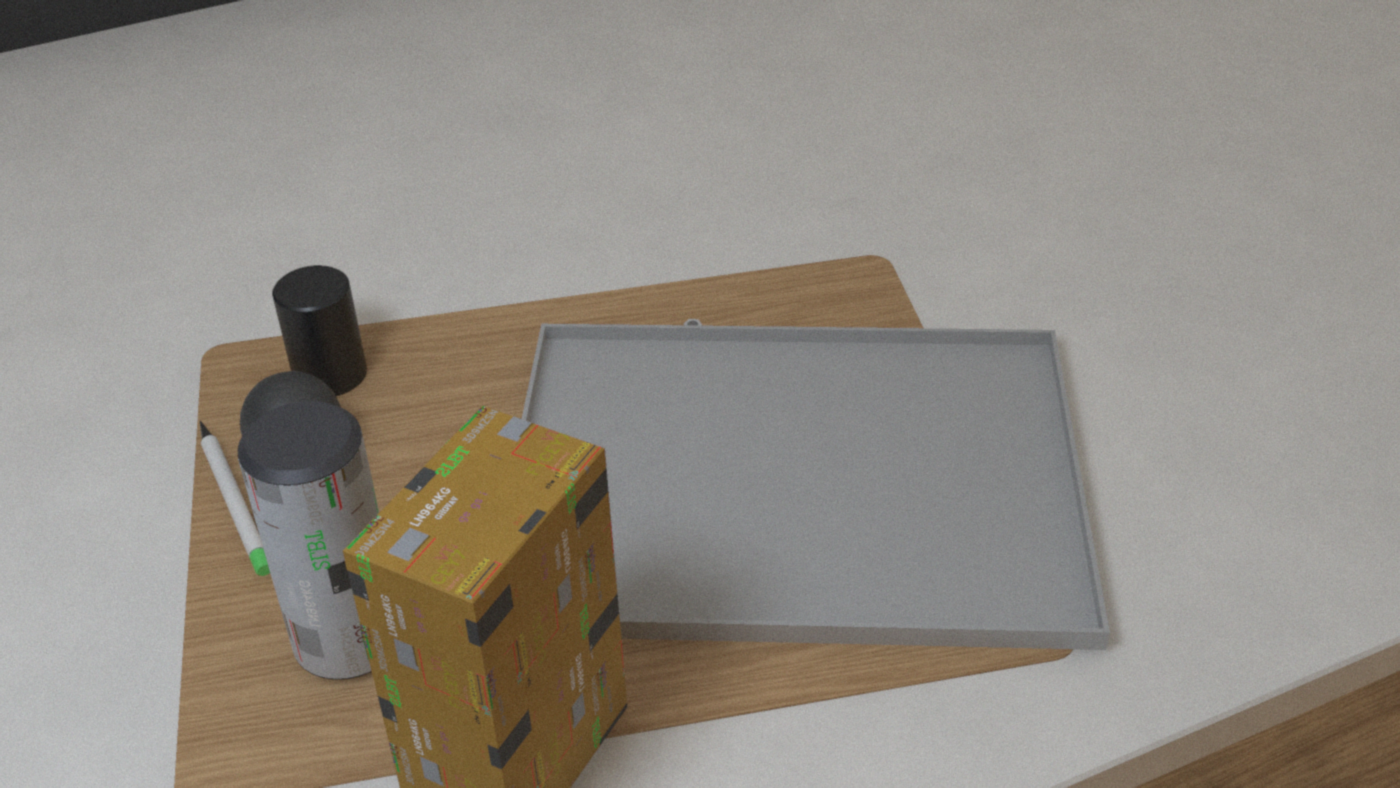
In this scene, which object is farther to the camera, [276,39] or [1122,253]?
[276,39]

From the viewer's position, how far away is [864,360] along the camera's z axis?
36.75 inches

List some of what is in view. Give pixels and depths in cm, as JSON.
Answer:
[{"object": "tray", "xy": [833, 482], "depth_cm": 85.7}, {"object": "cylinder", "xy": [321, 326], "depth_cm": 89.2}]

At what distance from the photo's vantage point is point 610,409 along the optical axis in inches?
35.69

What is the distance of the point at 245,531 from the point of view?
83.2cm

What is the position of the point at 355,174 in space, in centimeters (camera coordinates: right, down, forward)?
(-23.5, -15.0, 110.8)

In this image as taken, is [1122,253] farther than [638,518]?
Yes

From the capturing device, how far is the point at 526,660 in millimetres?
637

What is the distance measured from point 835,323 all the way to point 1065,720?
0.31 m

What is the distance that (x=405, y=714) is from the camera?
0.66 m

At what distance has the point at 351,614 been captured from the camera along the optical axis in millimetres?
737

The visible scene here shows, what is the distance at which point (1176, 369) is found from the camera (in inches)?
36.49

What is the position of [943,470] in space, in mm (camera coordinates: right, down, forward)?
(129, 41, 861)

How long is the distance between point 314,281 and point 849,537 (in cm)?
32.9

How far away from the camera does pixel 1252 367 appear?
0.93 metres

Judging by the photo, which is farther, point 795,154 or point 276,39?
point 276,39

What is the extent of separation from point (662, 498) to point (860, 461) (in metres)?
0.11

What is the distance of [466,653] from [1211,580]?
392 millimetres
